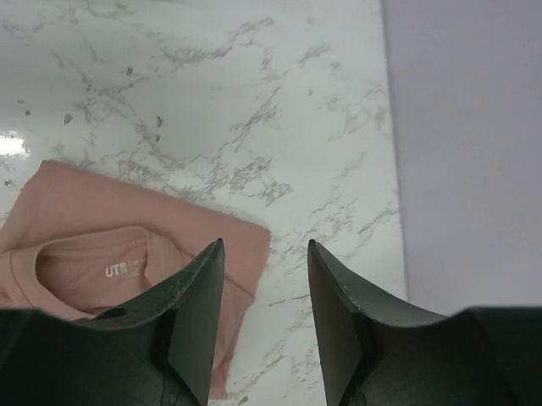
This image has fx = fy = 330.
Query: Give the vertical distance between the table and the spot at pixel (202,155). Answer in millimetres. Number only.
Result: 0
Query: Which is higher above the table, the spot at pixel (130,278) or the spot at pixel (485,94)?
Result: spot at pixel (485,94)
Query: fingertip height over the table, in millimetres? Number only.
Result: 258
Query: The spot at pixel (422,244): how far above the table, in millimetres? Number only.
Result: 35
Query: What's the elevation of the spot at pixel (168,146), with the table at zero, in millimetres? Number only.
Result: 0
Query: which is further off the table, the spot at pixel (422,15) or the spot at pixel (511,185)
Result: spot at pixel (511,185)
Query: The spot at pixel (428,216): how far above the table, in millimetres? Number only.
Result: 50
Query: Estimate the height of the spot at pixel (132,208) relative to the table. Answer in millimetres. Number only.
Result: 27
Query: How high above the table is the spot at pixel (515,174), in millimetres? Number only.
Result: 179
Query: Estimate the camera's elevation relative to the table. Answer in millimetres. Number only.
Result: 390
